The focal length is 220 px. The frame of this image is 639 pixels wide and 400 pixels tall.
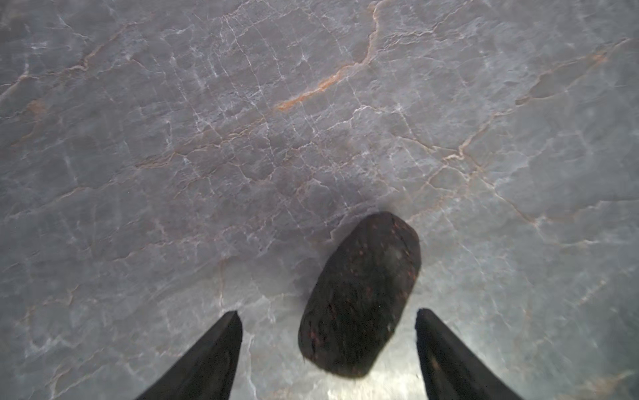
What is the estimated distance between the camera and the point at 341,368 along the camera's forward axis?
111mm

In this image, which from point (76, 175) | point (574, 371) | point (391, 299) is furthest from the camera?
point (76, 175)

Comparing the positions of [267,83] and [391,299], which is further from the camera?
[267,83]

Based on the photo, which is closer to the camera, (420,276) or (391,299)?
(391,299)

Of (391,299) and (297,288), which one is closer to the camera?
(391,299)

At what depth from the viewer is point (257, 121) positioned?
16.6 centimetres

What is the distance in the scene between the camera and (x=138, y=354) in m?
0.15

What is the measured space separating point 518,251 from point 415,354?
0.312ft

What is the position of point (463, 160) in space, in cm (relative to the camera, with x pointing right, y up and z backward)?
(9.9, 2.4, -15.9)

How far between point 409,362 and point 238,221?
0.475 feet

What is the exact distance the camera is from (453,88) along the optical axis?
0.16 meters

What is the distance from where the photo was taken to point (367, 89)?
0.544 ft

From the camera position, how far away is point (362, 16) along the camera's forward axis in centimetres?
17.2

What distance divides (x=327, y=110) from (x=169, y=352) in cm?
19.1

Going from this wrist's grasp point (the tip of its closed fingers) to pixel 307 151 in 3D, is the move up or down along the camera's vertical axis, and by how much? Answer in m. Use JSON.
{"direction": "up", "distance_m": 0.081}

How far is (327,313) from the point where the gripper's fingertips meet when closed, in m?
0.02

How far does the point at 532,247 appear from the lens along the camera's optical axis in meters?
0.15

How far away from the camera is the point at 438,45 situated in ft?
0.55

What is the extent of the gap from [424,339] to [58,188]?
0.25 metres

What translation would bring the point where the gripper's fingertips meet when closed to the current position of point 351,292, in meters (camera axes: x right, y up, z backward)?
(0.015, 0.008, -0.015)

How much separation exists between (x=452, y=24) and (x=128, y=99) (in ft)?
0.82

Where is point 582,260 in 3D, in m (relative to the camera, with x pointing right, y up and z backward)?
(0.174, -0.040, -0.150)

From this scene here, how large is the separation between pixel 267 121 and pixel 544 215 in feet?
0.67

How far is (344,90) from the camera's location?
0.17 metres

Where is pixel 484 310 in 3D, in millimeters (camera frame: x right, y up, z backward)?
(107, -70, -149)

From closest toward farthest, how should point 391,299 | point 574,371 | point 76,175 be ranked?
point 391,299 < point 574,371 < point 76,175

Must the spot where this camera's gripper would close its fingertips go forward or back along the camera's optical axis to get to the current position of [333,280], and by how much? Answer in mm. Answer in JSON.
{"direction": "forward", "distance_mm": 22}
